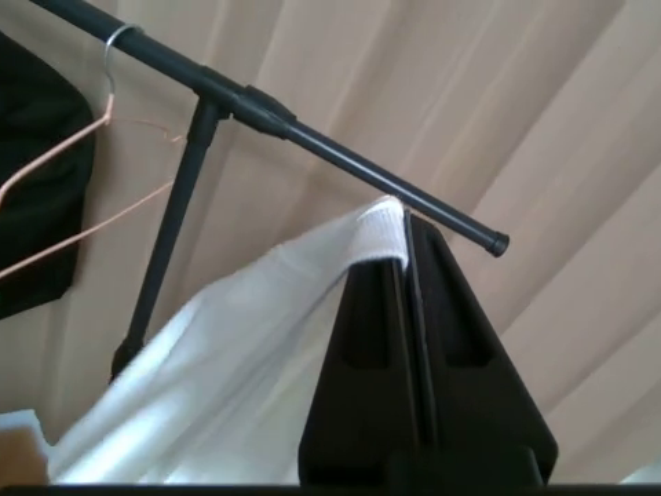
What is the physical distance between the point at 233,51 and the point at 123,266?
1.559ft

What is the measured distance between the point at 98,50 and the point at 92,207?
0.279 meters

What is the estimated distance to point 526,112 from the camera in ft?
1.918

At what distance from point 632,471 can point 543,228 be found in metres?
0.588

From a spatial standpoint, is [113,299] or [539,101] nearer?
[539,101]

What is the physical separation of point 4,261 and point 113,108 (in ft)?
0.921

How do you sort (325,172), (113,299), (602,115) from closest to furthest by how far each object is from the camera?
(602,115)
(325,172)
(113,299)

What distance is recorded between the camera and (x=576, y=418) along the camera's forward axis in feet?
2.674

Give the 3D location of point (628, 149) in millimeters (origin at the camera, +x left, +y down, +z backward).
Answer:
(-395, -131, -564)

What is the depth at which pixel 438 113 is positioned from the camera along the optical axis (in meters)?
0.624

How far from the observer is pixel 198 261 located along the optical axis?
868 millimetres

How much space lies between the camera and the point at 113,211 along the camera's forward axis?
33.60 inches

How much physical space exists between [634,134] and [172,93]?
0.667 m

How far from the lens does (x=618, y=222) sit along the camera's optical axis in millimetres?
612

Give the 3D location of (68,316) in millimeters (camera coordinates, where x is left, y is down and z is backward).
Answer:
(557, 146, -1005)

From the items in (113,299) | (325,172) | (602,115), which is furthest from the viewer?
(113,299)

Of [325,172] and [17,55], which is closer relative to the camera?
[17,55]

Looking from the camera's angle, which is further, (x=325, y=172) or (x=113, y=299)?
(x=113, y=299)

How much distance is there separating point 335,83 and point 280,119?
11.90 inches

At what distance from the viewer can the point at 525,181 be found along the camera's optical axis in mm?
623

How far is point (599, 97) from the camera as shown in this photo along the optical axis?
54.6cm

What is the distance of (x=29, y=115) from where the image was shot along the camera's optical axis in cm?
59.4

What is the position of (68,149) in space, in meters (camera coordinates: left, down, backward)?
(0.357, -0.135, -0.643)
